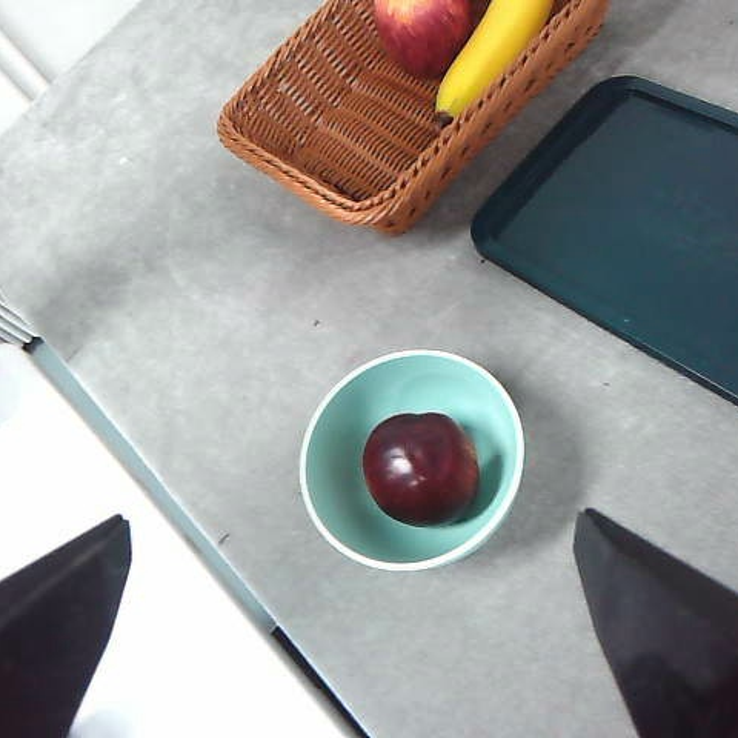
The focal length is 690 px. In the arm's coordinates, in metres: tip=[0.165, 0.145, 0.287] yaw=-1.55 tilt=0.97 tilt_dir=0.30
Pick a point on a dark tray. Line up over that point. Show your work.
Dark tray: at (668, 214)
Going straight down, the gripper lands at: (558, 698)
Error right in the image ≈ 0.104 m
Error up in the image ≈ 0.262 m
Image right, in the arm's axes = (cos(yaw), sin(yaw)) = (cos(-1.55), sin(-1.55)) = (0.021, -1.000)
Image up, in the arm's axes = (-sin(yaw), cos(yaw)) = (1.000, 0.021)
Move = error right × image right + error up × image up = 0.104 × (0.021, -1.000) + 0.262 × (1.000, 0.021) = (0.264, -0.098) m
Target = tip + move = (0.165, 0.145) + (0.264, -0.098) = (0.429, 0.047) m
Length of the move = √(0.264² + (-0.098)²) = 0.282 m
Lined up before the move (within 0.02 m)? 0.282 ≥ 0.02, so no
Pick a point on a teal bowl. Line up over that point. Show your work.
Teal bowl: at (397, 383)
Going straight down, the gripper lands at: (558, 698)
Error right in the image ≈ -0.062 m
Error up in the image ≈ 0.161 m
Image right, in the arm's axes = (cos(yaw), sin(yaw)) = (cos(-1.55), sin(-1.55)) = (0.021, -1.000)
Image up, in the arm's axes = (-sin(yaw), cos(yaw)) = (1.000, 0.021)
Move = error right × image right + error up × image up = -0.062 × (0.021, -1.000) + 0.161 × (1.000, 0.021) = (0.160, 0.065) m
Target = tip + move = (0.165, 0.145) + (0.160, 0.065) = (0.325, 0.210) m
Length of the move = √(0.160² + 0.065²) = 0.173 m
Lined up before the move (within 0.02 m)? 0.173 ≥ 0.02, so no
